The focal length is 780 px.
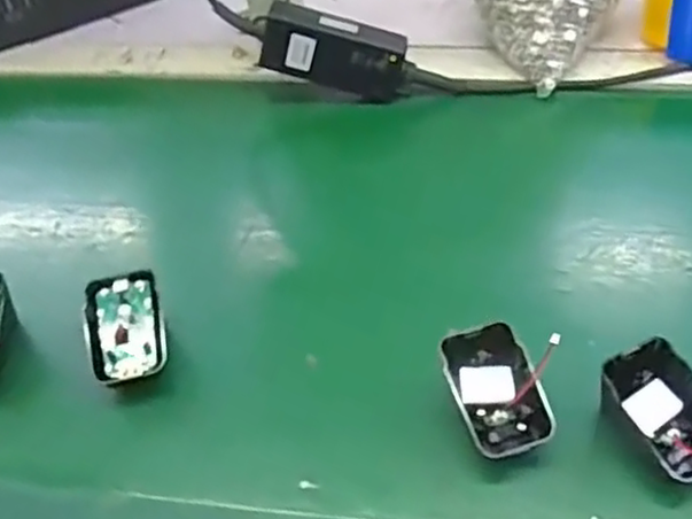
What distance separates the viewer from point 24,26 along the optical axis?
0.786 metres

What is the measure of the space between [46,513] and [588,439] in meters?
0.288

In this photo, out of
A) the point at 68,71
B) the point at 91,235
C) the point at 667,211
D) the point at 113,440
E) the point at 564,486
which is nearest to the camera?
the point at 564,486

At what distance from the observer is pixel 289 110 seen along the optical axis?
0.703m

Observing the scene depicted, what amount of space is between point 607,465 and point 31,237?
41.6 cm

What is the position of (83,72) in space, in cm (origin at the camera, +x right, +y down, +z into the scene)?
(-24.8, -17.6, 74.9)

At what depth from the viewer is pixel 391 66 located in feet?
2.090

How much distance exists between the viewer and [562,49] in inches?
25.12

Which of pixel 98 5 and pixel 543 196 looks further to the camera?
pixel 98 5

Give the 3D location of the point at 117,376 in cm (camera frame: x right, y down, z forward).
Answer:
(-12.9, 6.6, 45.1)

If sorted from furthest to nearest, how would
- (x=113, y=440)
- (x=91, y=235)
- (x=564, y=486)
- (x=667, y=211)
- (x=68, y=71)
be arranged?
(x=68, y=71), (x=667, y=211), (x=91, y=235), (x=113, y=440), (x=564, y=486)

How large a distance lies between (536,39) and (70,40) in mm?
464

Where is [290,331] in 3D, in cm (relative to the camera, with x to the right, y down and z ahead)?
(-4.9, 6.5, 71.0)

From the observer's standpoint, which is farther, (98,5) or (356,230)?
(98,5)

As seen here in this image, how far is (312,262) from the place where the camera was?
70.7cm

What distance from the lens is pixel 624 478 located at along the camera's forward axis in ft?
1.322

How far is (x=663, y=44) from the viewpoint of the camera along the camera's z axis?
0.649 metres

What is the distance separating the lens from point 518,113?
667 millimetres

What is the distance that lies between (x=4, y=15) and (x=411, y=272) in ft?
1.505

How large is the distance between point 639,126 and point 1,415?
1.710ft

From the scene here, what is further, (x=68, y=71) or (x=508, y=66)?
(x=68, y=71)

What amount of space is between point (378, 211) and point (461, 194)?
0.250ft

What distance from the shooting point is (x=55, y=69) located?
772 millimetres
